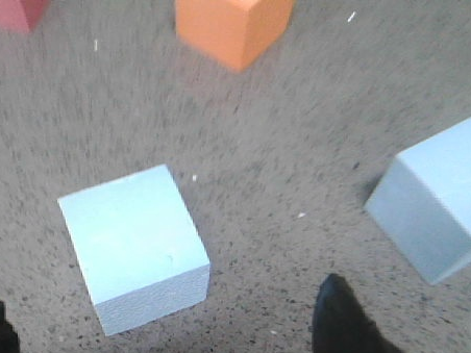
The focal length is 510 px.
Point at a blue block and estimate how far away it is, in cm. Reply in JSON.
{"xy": [145, 265], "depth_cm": 24.1}
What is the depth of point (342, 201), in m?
0.323
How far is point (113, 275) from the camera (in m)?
0.239
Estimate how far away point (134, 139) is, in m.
0.346
